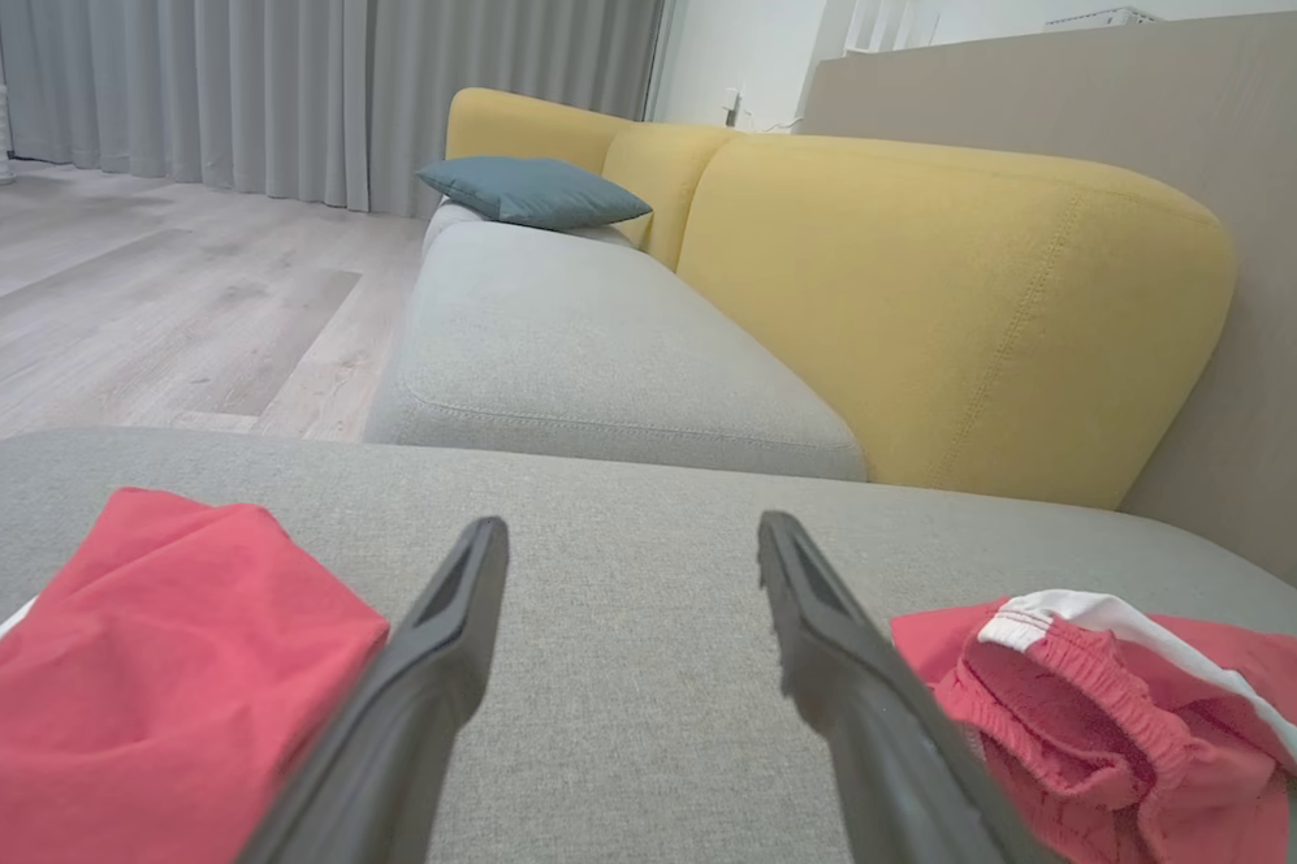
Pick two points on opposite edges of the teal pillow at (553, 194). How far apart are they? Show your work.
Physical size ≈ 56.1 cm
Opposite edges: (434, 188), (640, 199)
Size in the image = √((640 − 434)² + (199 − 188)²) = 206 px
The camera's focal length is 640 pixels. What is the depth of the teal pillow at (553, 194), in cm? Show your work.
Depth = focal length × physical size / size in the image = 640 × 56.1 / 206 = 174.3 cm
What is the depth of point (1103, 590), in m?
0.43
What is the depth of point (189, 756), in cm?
15.5
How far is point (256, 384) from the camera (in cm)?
130.8
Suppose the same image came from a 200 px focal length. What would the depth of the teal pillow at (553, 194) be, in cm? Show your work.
Depth = focal length × physical size / size in the image = 200 × 56.1 / 206 = 54.5 cm
